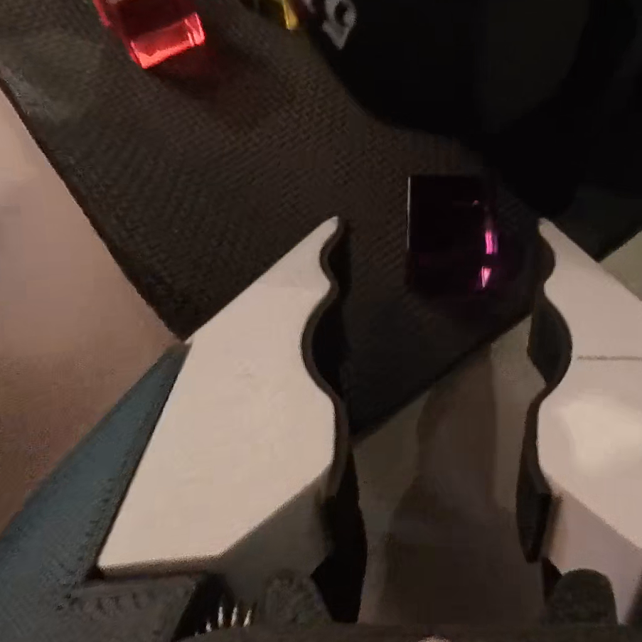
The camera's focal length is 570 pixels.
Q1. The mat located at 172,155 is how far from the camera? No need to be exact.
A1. Roughly 188 mm.

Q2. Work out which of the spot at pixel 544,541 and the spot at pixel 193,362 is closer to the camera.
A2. The spot at pixel 544,541, by the look of it.

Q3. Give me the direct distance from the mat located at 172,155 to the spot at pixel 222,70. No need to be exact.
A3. approx 38 mm

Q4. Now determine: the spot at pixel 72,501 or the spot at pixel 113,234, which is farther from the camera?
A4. The spot at pixel 113,234 is further.

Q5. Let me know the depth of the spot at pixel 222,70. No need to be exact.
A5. The depth is 201 mm.

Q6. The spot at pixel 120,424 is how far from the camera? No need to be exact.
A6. It's 88 mm away.

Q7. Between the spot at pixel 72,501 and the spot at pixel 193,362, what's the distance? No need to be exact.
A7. roughly 26 mm

